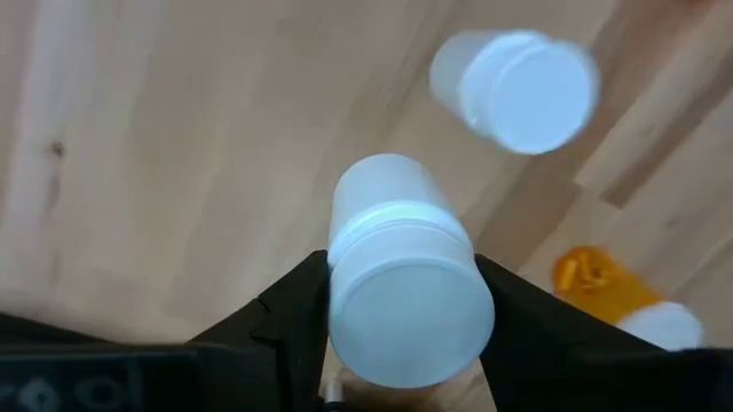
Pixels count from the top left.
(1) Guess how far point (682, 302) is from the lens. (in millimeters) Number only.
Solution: 267
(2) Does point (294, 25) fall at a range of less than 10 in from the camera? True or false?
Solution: true
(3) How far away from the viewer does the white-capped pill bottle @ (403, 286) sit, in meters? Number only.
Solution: 0.073
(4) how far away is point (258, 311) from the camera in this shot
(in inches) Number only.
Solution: 2.7
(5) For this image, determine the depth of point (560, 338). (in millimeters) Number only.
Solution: 62
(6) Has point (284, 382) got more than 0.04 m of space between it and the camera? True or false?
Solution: true
